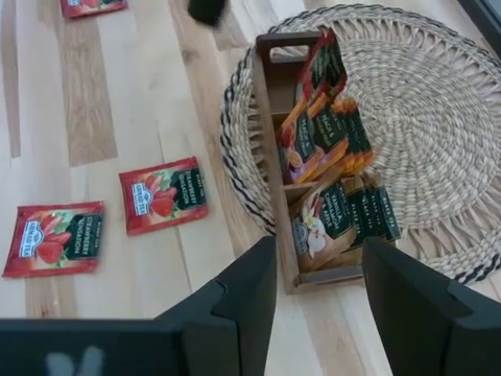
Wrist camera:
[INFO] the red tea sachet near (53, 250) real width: 75mm
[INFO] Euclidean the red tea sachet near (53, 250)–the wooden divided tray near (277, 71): 277mm
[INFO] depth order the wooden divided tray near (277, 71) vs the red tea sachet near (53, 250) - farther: the wooden divided tray
